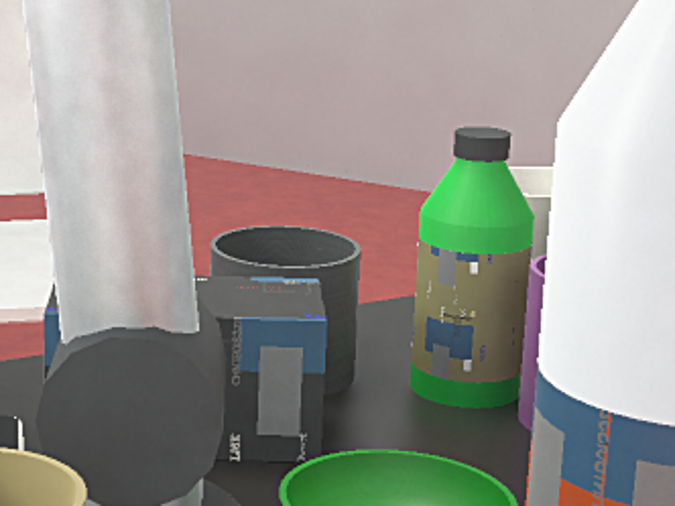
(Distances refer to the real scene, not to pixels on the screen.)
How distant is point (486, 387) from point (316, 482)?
0.178 m

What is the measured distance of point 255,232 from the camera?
0.951m

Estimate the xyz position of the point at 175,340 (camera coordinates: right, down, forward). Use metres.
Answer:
(-0.063, 0.034, 0.624)

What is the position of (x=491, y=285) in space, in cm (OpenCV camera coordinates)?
(8.2, 1.7, 88.3)

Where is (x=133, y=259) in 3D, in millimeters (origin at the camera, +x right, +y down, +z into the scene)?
(-78, 2, 614)

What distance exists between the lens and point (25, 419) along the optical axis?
33.42 inches

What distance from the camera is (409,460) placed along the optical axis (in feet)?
2.519

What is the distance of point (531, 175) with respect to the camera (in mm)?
1038

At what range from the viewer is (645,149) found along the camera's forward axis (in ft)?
1.521

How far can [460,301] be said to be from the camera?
0.886 meters

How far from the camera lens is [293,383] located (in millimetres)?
804

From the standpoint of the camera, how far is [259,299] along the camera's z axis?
82.0 cm

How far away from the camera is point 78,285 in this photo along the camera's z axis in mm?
620
